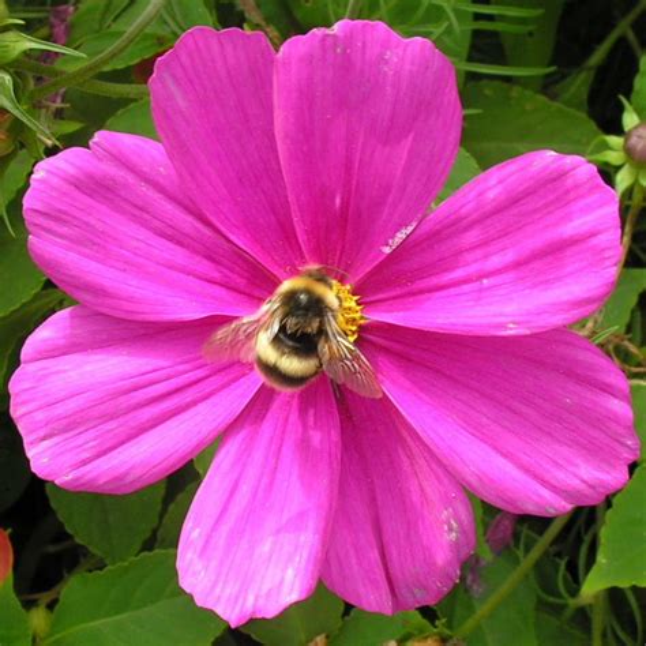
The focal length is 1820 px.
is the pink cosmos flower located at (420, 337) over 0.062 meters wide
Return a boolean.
True
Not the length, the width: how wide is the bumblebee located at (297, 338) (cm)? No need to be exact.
2 centimeters
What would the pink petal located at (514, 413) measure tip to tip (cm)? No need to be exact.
4 centimeters
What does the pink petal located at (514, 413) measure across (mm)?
22 millimeters
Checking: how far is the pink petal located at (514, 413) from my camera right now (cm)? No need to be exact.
23 centimeters
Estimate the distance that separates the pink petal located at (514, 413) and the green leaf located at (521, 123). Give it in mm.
95 millimeters
